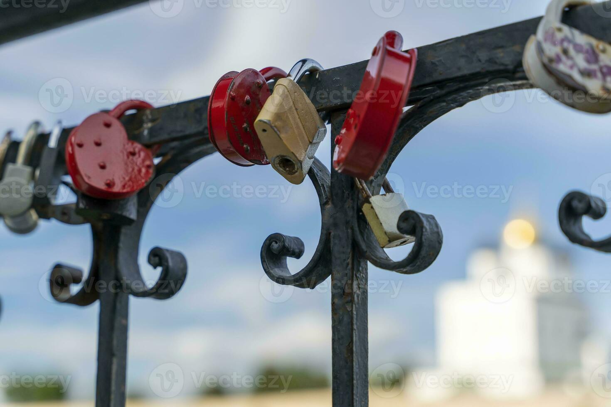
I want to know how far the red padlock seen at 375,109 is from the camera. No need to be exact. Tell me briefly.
It's 48 cm away.
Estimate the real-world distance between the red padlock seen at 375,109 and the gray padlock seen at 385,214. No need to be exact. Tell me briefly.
My estimate is 7 cm.
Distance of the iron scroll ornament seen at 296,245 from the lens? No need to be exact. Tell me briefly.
Approximately 57 cm.
